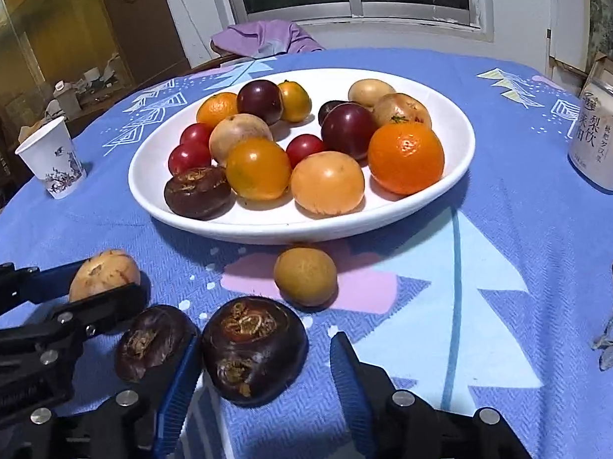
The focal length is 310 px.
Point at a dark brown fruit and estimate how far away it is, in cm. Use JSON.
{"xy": [253, 351], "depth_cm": 10.9}
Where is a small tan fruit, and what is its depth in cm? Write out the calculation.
Location: (305, 276)
Opposite edges: (274, 279), (337, 279)
Span in pixels = 337 − 274 = 63 px
True span ≈ 2.8 cm
Distance from the camera = focal length × true span / span in pixels = 310 × 2.8 / 63 = 13.8 cm
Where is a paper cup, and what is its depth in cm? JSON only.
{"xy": [50, 163], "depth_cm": 26.5}
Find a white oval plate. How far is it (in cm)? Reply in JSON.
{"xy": [459, 167], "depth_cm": 12.9}
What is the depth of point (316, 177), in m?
0.149
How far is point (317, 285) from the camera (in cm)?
12.7
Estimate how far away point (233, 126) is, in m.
0.192
